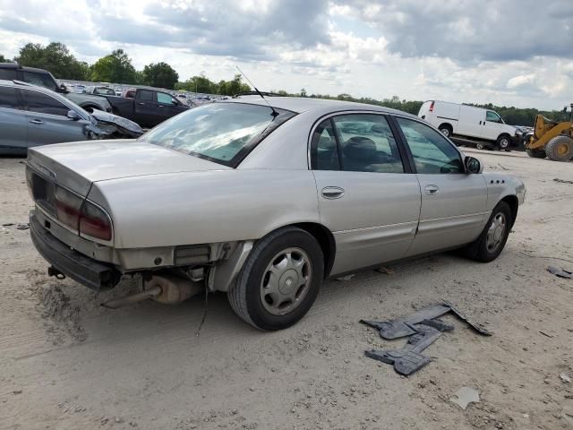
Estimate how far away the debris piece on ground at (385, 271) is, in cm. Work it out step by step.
Endpoints: (375, 269), (392, 272)
True size ≈ 17.4 cm
Size in the image = sqrt((392 - 375)^2 + (272 - 269)^2) = 17 px
Focal length ≈ 490 px
Distance from the camera = focal length * true size / size in the image = 490 * 17.4 / 17 = 501.5 cm
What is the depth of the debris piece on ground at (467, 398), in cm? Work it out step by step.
Endpoints: (454, 403), (478, 390)
True size ≈ 16.0 cm
Size in the image = sqrt((478 - 454)^2 + (403 - 390)^2) = 27 px
Distance from the camera = focal length * true size / size in the image = 490 * 16.0 / 27 = 290.4 cm
